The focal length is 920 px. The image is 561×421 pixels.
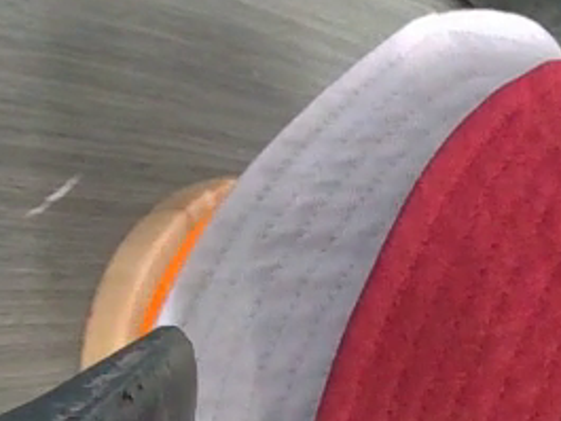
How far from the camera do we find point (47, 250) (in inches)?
13.09

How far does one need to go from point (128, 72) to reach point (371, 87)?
0.149 meters

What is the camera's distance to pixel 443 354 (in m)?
0.194

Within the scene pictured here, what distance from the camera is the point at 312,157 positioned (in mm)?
225

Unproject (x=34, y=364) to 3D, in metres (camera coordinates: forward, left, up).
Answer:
(0.327, 0.082, -0.053)

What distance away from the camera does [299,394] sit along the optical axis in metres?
0.209

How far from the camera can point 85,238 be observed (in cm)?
34.3

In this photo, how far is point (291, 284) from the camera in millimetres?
214

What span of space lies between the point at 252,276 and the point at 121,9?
0.175 m

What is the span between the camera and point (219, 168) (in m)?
0.390

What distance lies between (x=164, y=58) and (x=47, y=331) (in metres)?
0.115

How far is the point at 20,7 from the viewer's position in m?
0.330

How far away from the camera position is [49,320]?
1.086 ft

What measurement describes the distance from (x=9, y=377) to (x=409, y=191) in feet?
0.560

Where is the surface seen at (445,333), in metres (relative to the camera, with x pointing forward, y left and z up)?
(0.194, -0.036, -0.027)

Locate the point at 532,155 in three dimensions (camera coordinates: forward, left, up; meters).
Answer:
(0.202, -0.057, 0.013)
